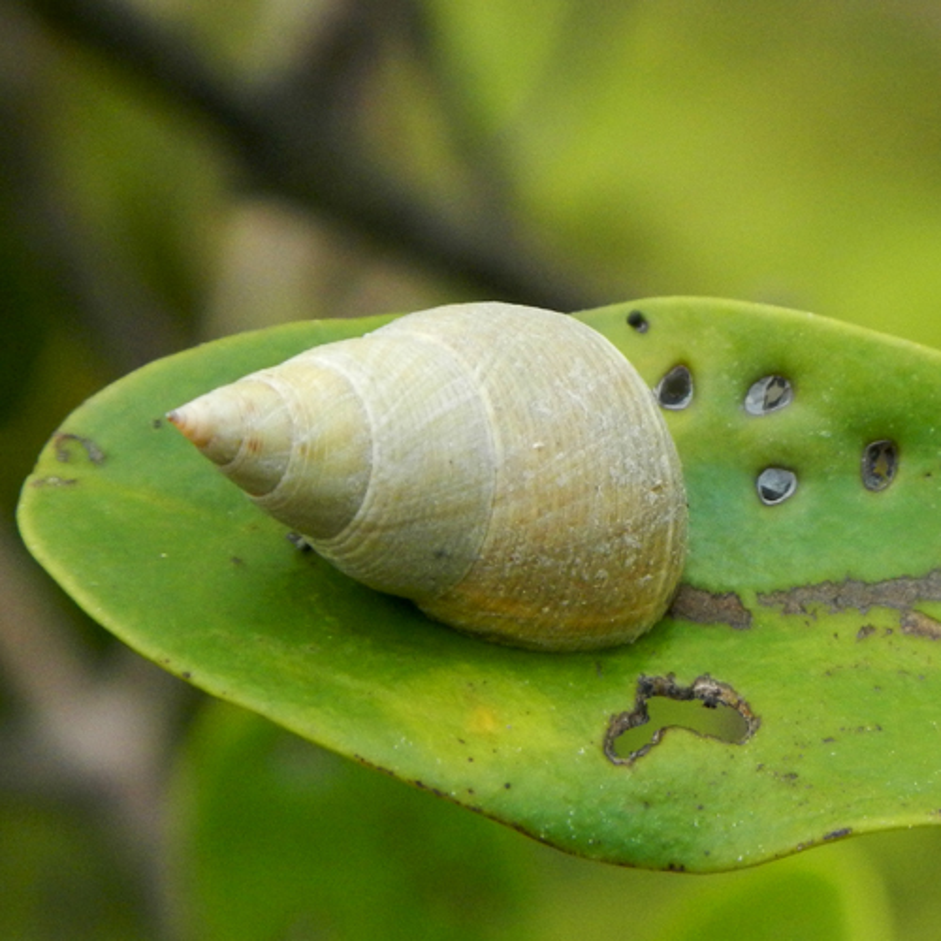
| the snail shell span across | 0.5 inches |
| the snail shell measured length | 0.9 inches |
| the snail shell depth estimate | 2.8 inches |
